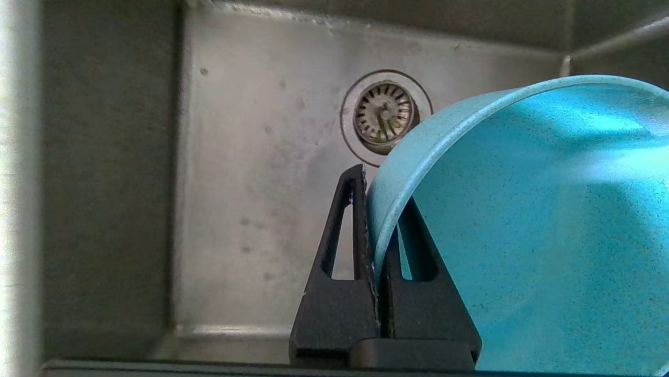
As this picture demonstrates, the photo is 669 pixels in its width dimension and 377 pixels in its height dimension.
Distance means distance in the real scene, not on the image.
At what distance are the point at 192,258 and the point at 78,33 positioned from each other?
0.246m

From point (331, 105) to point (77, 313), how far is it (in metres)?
0.285

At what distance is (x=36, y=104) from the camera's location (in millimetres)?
164

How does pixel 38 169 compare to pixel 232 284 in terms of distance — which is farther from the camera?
pixel 232 284

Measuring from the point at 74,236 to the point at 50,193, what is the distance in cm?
3.5

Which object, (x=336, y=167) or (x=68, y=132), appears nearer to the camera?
(x=68, y=132)

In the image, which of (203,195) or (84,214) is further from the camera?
(203,195)

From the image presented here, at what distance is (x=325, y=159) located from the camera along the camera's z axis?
0.389 meters

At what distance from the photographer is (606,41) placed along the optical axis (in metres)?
0.369

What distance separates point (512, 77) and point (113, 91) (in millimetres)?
405

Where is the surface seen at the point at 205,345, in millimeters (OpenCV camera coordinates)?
(-135, 163, 357)

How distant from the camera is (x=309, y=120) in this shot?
0.377 meters

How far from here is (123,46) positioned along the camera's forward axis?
23.3cm

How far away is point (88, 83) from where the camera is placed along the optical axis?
0.201 m

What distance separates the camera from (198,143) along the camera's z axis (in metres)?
0.365

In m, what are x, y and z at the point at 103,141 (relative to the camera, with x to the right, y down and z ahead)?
(-0.151, -0.032, 0.223)

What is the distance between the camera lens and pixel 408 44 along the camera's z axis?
373mm
